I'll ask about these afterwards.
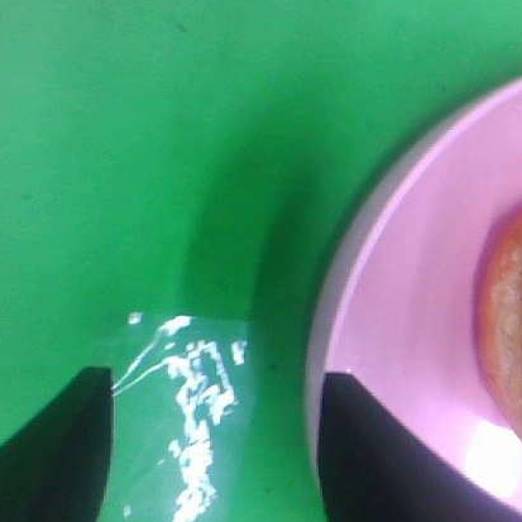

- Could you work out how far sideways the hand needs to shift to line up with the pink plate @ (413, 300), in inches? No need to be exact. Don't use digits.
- Right by two inches.
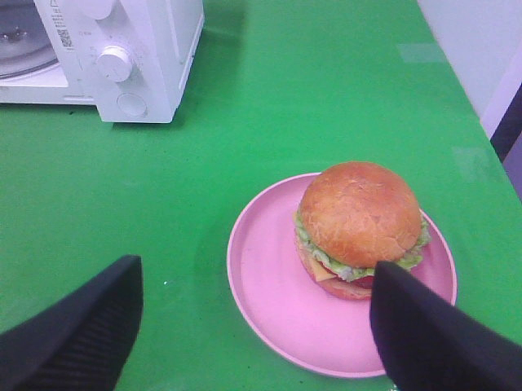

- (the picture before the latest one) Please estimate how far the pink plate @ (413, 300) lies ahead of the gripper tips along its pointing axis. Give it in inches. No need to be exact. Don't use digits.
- Three inches.
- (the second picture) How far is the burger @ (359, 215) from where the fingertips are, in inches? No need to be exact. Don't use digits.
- Eight inches.
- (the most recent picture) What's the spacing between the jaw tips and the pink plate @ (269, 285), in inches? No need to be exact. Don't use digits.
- Ten inches.
